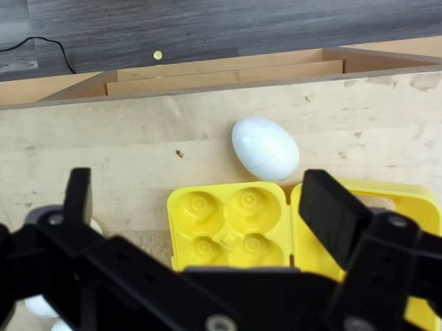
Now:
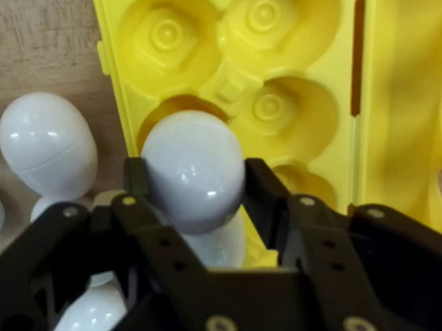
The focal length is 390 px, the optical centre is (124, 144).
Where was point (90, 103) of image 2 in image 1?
hidden
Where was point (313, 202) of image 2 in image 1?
on the gripper
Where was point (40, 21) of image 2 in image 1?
[138, 241]
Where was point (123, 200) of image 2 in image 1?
on the gripper
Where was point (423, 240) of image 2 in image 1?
on the gripper
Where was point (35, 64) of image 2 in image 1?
hidden
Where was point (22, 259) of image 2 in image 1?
on the gripper
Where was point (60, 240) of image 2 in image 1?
on the gripper
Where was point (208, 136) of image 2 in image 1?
hidden
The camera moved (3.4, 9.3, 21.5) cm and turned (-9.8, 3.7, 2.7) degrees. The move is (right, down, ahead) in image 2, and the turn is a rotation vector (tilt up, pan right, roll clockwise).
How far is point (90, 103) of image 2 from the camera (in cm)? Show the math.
Match in image 1: hidden, so can't triangulate
Estimated depth ≈ 21.6 cm
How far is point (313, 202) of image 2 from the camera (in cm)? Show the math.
Match in image 1: it moves with the camera, so can't triangulate
Estimated depth ≈ 12.5 cm
